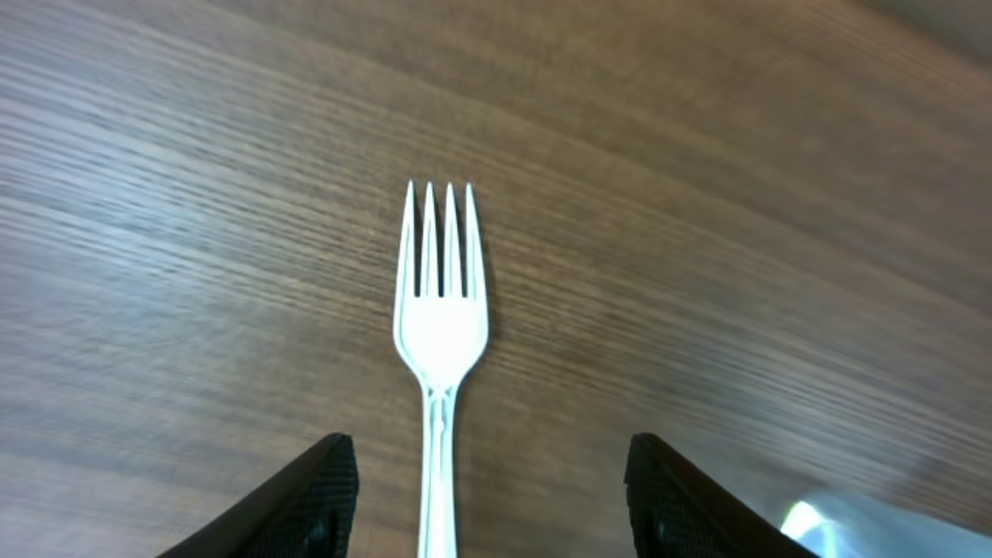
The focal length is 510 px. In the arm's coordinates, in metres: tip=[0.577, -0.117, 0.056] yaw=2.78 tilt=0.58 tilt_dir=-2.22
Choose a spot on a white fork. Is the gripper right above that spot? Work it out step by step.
White fork: pixel (439, 318)
Going straight down, the gripper lands at: (456, 407)
Error right in the image: about -0.006 m
Error up in the image: about 0.028 m
Image right, in the arm's axes = (cos(yaw), sin(yaw)) = (cos(2.78), sin(2.78)) = (-0.935, 0.354)
Image up, in the arm's axes = (-sin(yaw), cos(yaw)) = (-0.354, -0.935)
Move = error right * image right + error up * image up = -0.006 * (-0.935, 0.354) + 0.028 * (-0.354, -0.935) = (-0.004, -0.028) m
Goal = tip + move = (0.577, -0.117) + (-0.004, -0.028) = (0.573, -0.145) m
Length of the move = sqrt((-0.004)^2 + (-0.028)^2) = 0.028 m
Lined up (within 0.02 m)? 0.028 >= 0.02, so no
